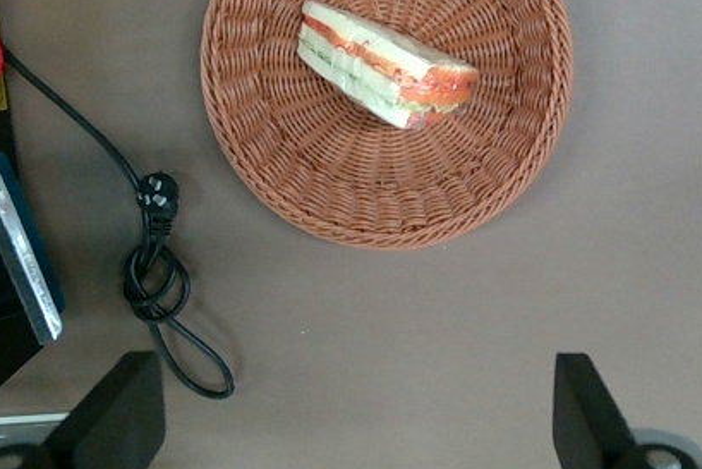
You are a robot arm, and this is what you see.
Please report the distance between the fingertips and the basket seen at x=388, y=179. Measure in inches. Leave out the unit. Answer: 16.6
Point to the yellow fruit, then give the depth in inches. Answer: Not in frame.
